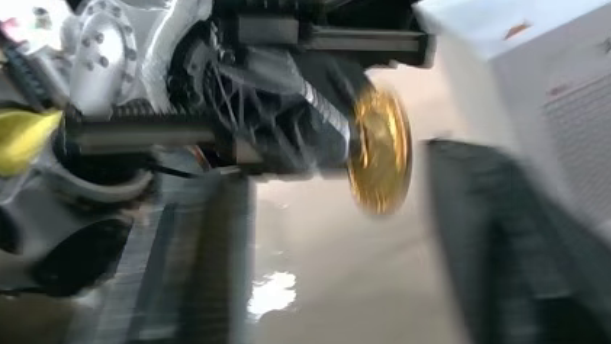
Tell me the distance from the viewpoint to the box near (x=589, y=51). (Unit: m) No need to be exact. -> 0.26 metres
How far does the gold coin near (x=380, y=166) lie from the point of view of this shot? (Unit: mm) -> 107 millimetres
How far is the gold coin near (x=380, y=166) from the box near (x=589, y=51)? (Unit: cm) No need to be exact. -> 20 centimetres
